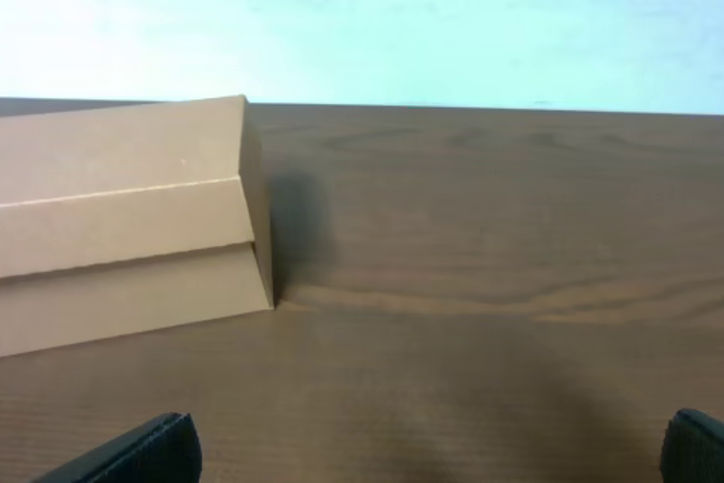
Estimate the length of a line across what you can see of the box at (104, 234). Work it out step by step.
True size ≈ 15.3 cm
Endpoints: (94, 110), (113, 336)
Size in the image = √((113 - 94)² + (336 - 110)²) = 227 px
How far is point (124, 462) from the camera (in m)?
0.076
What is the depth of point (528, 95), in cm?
58.4
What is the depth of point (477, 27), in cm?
53.8
